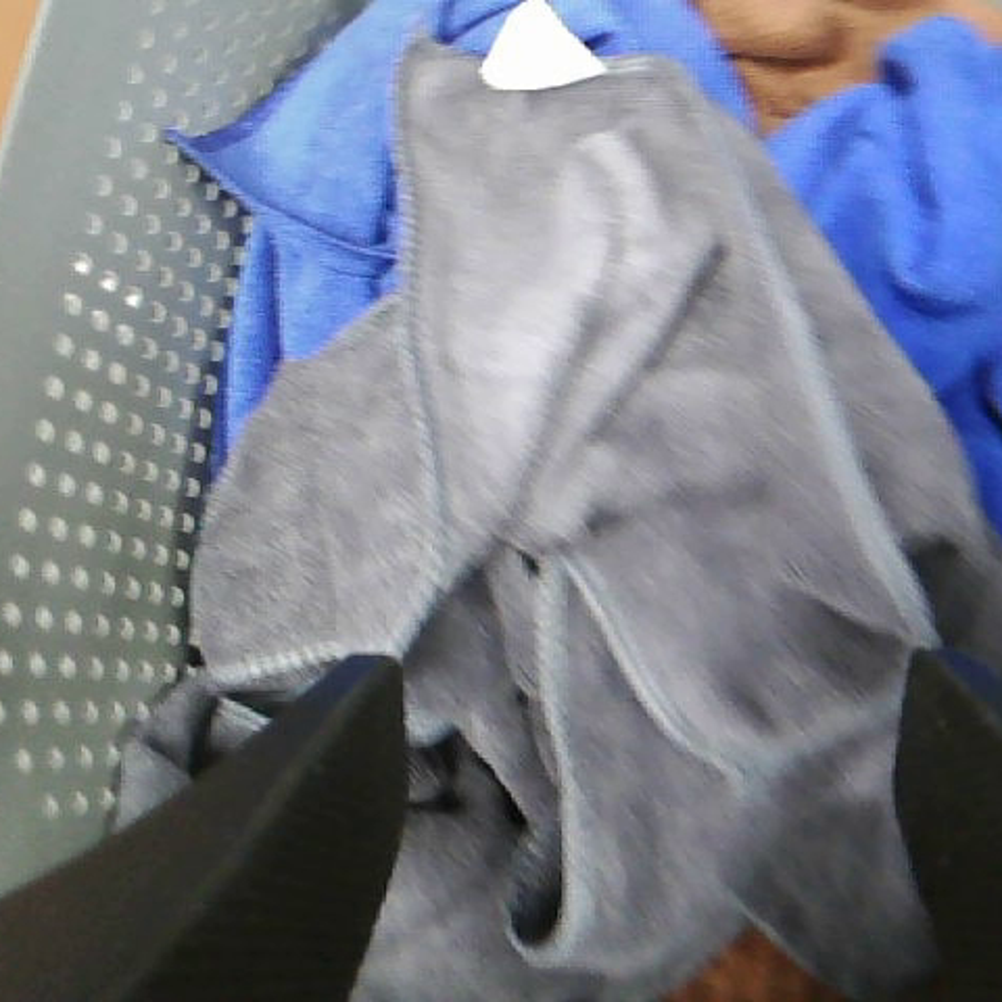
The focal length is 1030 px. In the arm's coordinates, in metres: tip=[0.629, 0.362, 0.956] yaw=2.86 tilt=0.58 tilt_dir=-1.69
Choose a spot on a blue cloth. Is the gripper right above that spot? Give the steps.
Blue cloth: at (942, 178)
Where the gripper would land: (686, 704)
Error right in the picture ~ 0.066 m
Error up in the picture ~ 0.137 m
Picture right, in the arm's axes = (cos(yaw), sin(yaw)) = (cos(2.86), sin(2.86)) = (-0.961, 0.278)
Picture up, in the arm's axes = (-sin(yaw), cos(yaw)) = (-0.278, -0.961)
Move = error right * picture right + error up * picture up = 0.066 * (-0.961, 0.278) + 0.137 * (-0.278, -0.961) = (-0.102, -0.113) m
New position = tip + move = (0.629, 0.362) + (-0.102, -0.113) = (0.527, 0.249) m
Distance to move = sqrt((-0.102)**2 + (-0.113)**2) = 0.152 m
Lined up (within 0.02 m)? 0.152 >= 0.02, so no
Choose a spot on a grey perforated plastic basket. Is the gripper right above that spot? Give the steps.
Grey perforated plastic basket: at (113, 241)
Where the gripper would land: (686, 704)
Error right in the picture ~ -0.143 m
Error up in the picture ~ 0.110 m
Picture right, in the arm's axes = (cos(yaw), sin(yaw)) = (cos(2.86), sin(2.86)) = (-0.961, 0.278)
Picture up, in the arm's axes = (-sin(yaw), cos(yaw)) = (-0.278, -0.961)
Move = error right * picture right + error up * picture up = -0.143 * (-0.961, 0.278) + 0.110 * (-0.278, -0.961) = (0.107, -0.145) m
New position = tip + move = (0.629, 0.362) + (0.107, -0.145) = (0.736, 0.217) m
Distance to move = sqrt(0.107**2 + (-0.145)**2) = 0.180 m
Lined up (within 0.02 m)? 0.180 >= 0.02, so no
